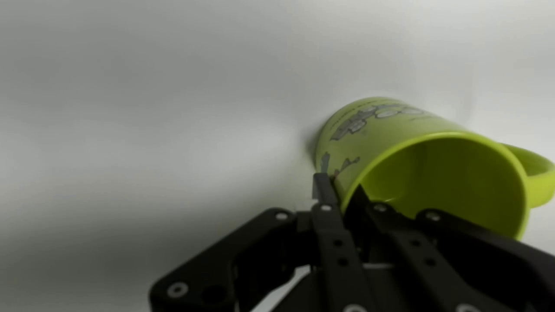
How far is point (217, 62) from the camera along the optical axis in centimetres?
20.5

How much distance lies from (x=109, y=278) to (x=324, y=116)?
8.91 inches

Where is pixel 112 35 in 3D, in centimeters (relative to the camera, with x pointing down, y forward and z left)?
(-7.5, 19.6, 10.3)

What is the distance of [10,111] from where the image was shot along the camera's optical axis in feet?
0.70

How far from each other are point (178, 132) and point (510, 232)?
20.0 centimetres

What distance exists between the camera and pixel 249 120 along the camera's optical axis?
220mm

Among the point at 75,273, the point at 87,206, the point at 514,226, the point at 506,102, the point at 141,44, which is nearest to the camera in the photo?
the point at 514,226

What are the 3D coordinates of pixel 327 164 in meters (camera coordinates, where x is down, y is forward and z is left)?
(0.004, 0.175, -0.027)

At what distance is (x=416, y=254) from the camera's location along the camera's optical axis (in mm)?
93

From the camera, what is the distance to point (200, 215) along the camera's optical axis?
9.82 inches

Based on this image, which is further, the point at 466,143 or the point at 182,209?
the point at 182,209

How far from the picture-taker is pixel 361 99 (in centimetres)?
21.4

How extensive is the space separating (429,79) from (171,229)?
22.0 cm

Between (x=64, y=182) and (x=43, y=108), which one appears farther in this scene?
(x=64, y=182)

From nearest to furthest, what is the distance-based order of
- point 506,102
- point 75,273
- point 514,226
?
point 514,226 → point 506,102 → point 75,273

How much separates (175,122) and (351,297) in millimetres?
179

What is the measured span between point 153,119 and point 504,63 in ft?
0.78

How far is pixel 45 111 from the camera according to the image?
213 mm

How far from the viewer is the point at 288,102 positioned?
21.6 centimetres

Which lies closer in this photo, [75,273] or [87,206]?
[87,206]

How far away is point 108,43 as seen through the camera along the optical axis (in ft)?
0.65

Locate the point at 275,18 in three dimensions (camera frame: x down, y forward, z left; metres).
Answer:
(-0.085, 0.195, 0.002)

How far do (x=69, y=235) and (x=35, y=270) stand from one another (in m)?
0.05
